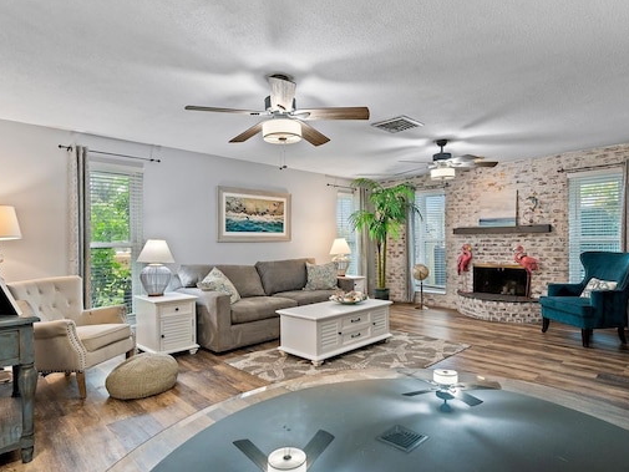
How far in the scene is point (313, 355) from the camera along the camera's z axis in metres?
3.70

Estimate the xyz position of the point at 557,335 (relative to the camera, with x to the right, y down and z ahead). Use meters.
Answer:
(2.97, 1.22, 4.48)

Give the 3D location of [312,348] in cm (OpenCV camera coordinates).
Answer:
(-1, 108, 372)

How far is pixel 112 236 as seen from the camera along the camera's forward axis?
466cm

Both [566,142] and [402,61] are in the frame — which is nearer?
[402,61]

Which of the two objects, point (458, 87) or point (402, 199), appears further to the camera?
point (402, 199)

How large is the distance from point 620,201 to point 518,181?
52.8 inches

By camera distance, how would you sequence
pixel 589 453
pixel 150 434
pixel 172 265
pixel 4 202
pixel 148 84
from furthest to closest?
pixel 172 265 > pixel 4 202 > pixel 148 84 > pixel 150 434 > pixel 589 453

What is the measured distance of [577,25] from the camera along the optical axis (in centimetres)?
200

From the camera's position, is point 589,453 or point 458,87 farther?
point 458,87

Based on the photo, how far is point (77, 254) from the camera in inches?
168

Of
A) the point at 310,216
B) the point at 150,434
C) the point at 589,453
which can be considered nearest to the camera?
the point at 589,453

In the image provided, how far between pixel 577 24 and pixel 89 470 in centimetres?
354

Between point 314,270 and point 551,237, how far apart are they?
137 inches

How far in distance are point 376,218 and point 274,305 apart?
10.3 feet

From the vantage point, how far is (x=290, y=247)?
640 centimetres

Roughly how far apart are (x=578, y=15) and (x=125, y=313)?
4.17 m

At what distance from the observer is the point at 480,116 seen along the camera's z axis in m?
3.59

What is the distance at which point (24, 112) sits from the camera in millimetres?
3686

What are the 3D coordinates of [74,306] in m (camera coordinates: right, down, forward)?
(-2.18, 0.65, 3.72)

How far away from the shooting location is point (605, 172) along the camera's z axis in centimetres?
477

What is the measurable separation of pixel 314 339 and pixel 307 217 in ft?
10.6

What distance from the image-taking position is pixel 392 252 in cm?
744
